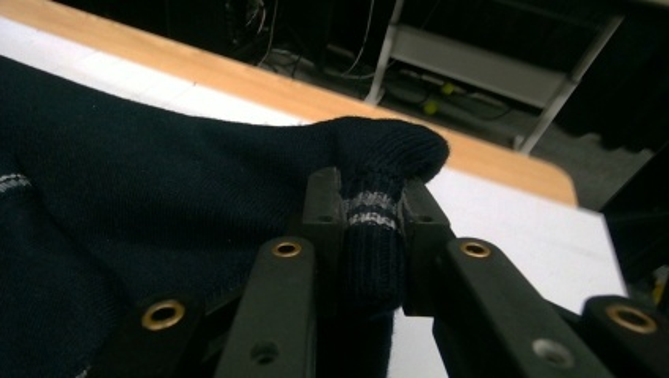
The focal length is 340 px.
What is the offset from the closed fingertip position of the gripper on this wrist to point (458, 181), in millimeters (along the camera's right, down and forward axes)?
(101, -15, 189)

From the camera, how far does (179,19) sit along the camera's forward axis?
53.57 inches

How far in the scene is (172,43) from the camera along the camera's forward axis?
1.452ft

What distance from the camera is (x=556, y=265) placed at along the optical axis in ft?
0.83

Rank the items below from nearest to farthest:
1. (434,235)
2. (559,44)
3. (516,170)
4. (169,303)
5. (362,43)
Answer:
(169,303), (434,235), (516,170), (559,44), (362,43)

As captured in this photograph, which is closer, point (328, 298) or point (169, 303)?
point (169, 303)

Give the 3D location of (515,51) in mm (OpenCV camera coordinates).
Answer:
(755, -577, 1410)

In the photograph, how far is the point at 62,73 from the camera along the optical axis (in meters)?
0.33

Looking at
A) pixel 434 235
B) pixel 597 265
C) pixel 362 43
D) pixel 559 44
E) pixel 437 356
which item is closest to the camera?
pixel 434 235

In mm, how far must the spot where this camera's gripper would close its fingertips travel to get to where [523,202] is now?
239

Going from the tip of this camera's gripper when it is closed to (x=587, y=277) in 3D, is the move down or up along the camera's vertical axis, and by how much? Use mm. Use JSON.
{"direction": "down", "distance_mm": 56}

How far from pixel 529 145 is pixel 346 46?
101.2cm

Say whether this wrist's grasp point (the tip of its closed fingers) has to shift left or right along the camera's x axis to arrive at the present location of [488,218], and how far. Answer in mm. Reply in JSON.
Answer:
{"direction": "right", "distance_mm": 116}

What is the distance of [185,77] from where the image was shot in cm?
38.6

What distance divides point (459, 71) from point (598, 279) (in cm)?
138.4

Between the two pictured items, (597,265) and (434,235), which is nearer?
(434,235)

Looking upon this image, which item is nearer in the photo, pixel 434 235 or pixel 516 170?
pixel 434 235

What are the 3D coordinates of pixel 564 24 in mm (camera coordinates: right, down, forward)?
(878, -631, 1291)

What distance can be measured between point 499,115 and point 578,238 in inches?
67.03

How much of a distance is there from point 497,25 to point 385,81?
60.7 centimetres

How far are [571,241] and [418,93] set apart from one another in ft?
5.43

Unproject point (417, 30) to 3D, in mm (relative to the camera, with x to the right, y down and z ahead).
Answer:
(352, -666, 1423)

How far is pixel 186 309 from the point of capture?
0.06m

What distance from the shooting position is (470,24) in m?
1.41

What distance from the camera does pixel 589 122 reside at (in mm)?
1706

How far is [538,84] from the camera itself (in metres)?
1.36

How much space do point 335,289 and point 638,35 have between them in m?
1.94
